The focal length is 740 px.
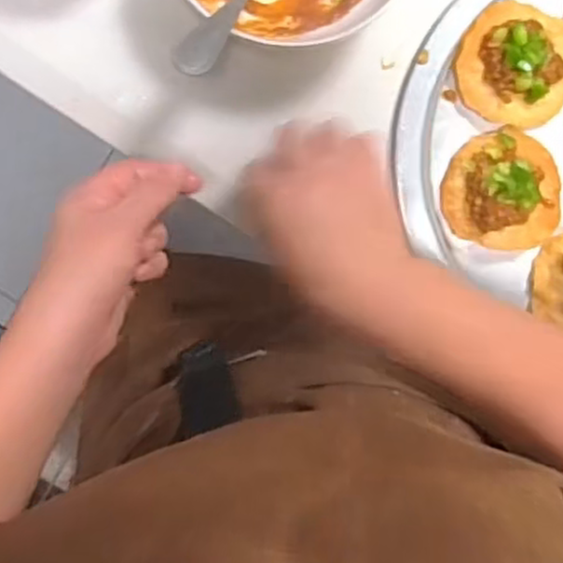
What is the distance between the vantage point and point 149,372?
21.51 inches

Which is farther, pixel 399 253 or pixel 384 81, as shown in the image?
pixel 384 81

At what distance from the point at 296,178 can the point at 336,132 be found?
0.05 metres

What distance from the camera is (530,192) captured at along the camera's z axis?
473mm

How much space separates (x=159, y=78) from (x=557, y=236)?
285mm

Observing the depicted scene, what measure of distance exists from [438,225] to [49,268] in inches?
10.16

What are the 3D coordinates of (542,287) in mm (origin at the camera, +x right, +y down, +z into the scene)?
(174, 2, 503)

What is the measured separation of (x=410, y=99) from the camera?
1.612 ft

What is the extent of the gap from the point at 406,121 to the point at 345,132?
2.68 inches

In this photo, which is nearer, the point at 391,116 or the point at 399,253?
the point at 399,253

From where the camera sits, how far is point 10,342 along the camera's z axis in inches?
14.39

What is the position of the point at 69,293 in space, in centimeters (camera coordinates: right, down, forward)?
(-10.7, 0.5, 37.7)

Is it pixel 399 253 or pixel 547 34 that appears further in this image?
pixel 547 34

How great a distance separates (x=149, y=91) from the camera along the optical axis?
49.0 cm

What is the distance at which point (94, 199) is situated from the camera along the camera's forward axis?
15.62 inches

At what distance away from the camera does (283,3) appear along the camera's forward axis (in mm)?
476

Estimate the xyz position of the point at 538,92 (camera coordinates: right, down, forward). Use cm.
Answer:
(16.7, -12.4, 47.5)

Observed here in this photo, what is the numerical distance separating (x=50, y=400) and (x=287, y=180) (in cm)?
17.2

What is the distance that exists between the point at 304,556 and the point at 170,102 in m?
0.35

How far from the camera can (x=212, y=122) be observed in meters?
0.49

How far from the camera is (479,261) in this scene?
0.51 metres
